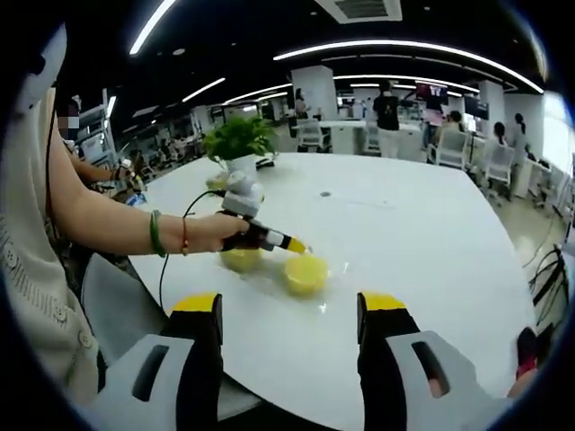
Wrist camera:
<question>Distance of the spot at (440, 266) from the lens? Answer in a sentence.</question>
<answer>Looking through the camera, the spot at (440, 266) is about 0.30m away.</answer>
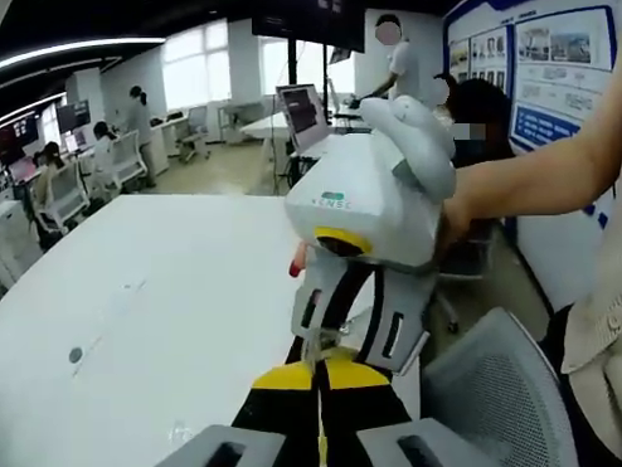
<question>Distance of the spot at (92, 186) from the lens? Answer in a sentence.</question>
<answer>Looking through the camera, the spot at (92, 186) is about 2.43m away.</answer>
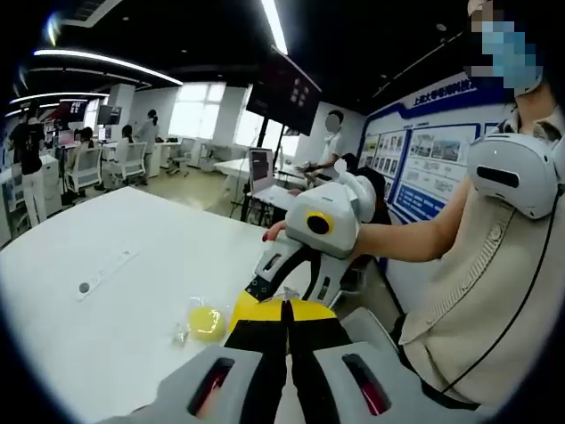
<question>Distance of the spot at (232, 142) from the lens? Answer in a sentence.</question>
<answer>Looking through the camera, the spot at (232, 142) is about 4.69m away.</answer>
